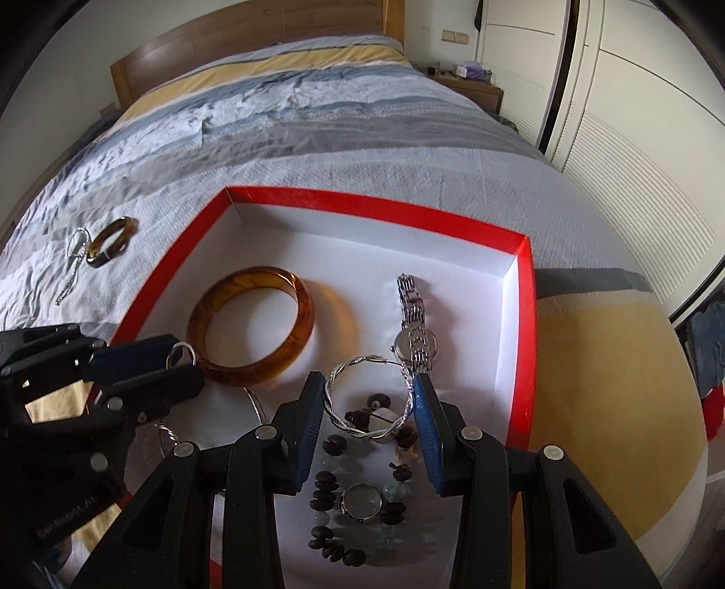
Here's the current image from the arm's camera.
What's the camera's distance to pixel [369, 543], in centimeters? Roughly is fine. 9 centimeters
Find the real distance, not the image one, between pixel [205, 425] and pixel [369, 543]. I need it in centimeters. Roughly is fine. 10 centimeters
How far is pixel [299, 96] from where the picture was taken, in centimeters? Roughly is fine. 46 centimeters
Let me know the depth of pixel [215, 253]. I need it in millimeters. 176 millimeters
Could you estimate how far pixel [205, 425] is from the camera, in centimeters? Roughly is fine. 12 centimeters
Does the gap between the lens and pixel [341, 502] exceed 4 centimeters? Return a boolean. true
